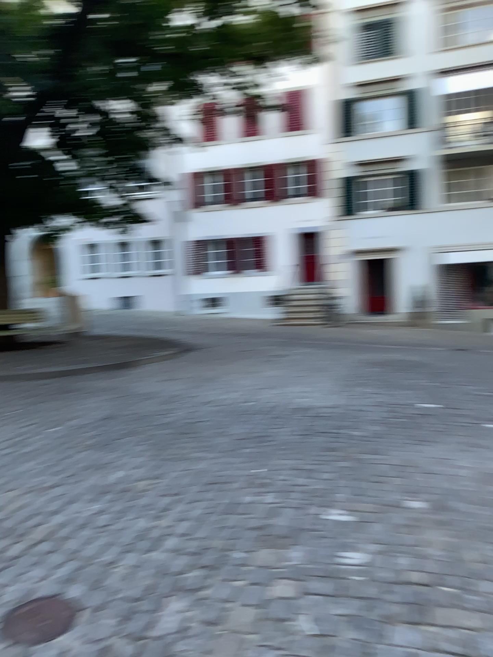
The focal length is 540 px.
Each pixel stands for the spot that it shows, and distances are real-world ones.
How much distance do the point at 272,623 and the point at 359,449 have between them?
2.26 meters

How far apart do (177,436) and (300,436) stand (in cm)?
105

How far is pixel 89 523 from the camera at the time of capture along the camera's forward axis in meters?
2.98

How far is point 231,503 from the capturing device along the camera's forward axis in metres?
3.22

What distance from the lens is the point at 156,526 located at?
2928 mm

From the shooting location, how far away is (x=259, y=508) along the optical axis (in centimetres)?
314

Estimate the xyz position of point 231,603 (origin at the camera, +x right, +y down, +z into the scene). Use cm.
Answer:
(-6, 116, 223)

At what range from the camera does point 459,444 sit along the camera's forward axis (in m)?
4.34

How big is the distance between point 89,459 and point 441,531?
2513mm

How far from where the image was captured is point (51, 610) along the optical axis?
220cm

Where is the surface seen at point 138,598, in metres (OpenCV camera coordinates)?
(-0.45, 1.16, 2.27)

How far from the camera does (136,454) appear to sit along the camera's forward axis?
418 cm

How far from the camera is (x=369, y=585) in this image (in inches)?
91.9

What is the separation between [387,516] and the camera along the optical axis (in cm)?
302

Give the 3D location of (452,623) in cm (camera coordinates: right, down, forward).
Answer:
(79, 116, 208)
